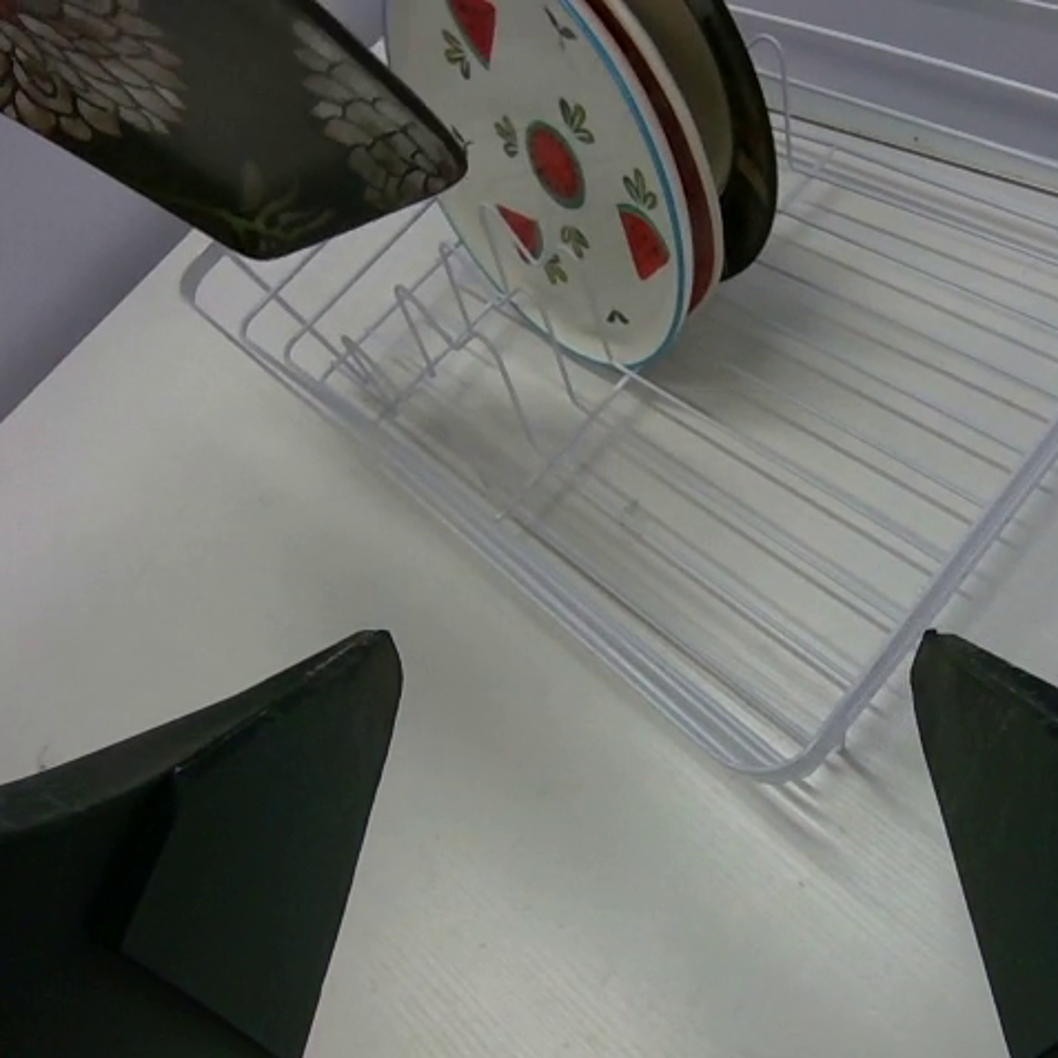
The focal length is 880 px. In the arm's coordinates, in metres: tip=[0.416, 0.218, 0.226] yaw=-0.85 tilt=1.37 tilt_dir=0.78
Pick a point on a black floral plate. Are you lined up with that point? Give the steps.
Black floral plate: pixel (214, 103)
Where the gripper would land if lowered vertically: (818, 850)
Error right in the image ≈ -0.166 m
Error up in the image ≈ 0.228 m
Image right, in the arm's axes = (cos(yaw), sin(yaw)) = (cos(-0.85), sin(-0.85)) = (0.660, -0.751)
Image up, in the arm's axes = (-sin(yaw), cos(yaw)) = (0.751, 0.660)
Move = error right × image right + error up × image up = -0.166 × (0.660, -0.751) + 0.228 × (0.751, 0.660) = (0.062, 0.275) m
New position = tip + move = (0.416, 0.218) + (0.062, 0.275) = (0.478, 0.493) m
Length of the move = √(0.062² + 0.275²) = 0.282 m
Lined up (within 0.02 m)? 0.282 ≥ 0.02, so no
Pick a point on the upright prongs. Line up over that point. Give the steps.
Upright prongs: pixel (424, 333)
Where the gripper would land if lowered vertically: (818, 850)
Error right in the image ≈ -0.210 m
Error up in the image ≈ 0.307 m
Image right, in the arm's axes = (cos(yaw), sin(yaw)) = (cos(-0.85), sin(-0.85)) = (0.660, -0.751)
Image up, in the arm's axes = (-sin(yaw), cos(yaw)) = (0.751, 0.660)
Move = error right × image right + error up × image up = -0.210 × (0.660, -0.751) + 0.307 × (0.751, 0.660) = (0.092, 0.360) m
New position = tip + move = (0.416, 0.218) + (0.092, 0.360) = (0.508, 0.578) m
Length of the move = √(0.092² + 0.360²) = 0.372 m
Lined up before moving (within 0.02 m)? 0.372 ≥ 0.02, so no
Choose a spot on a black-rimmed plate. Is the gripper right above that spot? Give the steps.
Black-rimmed plate: pixel (746, 112)
Where the gripper would land if lowered vertically: (818, 850)
Error right in the image ≈ 0.013 m (measured parallel to the ground, though from here the point appears left of the landing spot)
Error up in the image ≈ 0.247 m
Image right, in the arm's axes = (cos(yaw), sin(yaw)) = (cos(-0.85), sin(-0.85)) = (0.660, -0.751)
Image up, in the arm's axes = (-sin(yaw), cos(yaw)) = (0.751, 0.660)
Move = error right × image right + error up × image up = 0.013 × (0.660, -0.751) + 0.247 × (0.751, 0.660) = (0.194, 0.153) m
New position = tip + move = (0.416, 0.218) + (0.194, 0.153) = (0.610, 0.371) m
Length of the move = √(0.194² + 0.153²) = 0.247 m
Lined up (within 0.02 m)? 0.247 ≥ 0.02, so no
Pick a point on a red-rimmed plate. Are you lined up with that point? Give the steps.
Red-rimmed plate: pixel (682, 131)
Where the gripper would land if lowered vertically: (818, 850)
Error right in the image ≈ -0.009 m
Error up in the image ≈ 0.229 m
Image right, in the arm's axes = (cos(yaw), sin(yaw)) = (cos(-0.85), sin(-0.85)) = (0.660, -0.751)
Image up, in the arm's axes = (-sin(yaw), cos(yaw)) = (0.751, 0.660)
Move = error right × image right + error up × image up = -0.009 × (0.660, -0.751) + 0.229 × (0.751, 0.660) = (0.166, 0.158) m
New position = tip + move = (0.416, 0.218) + (0.166, 0.158) = (0.582, 0.376) m
Length of the move = √(0.166² + 0.158²) = 0.229 m
Lined up (within 0.02 m)? 0.229 ≥ 0.02, so no
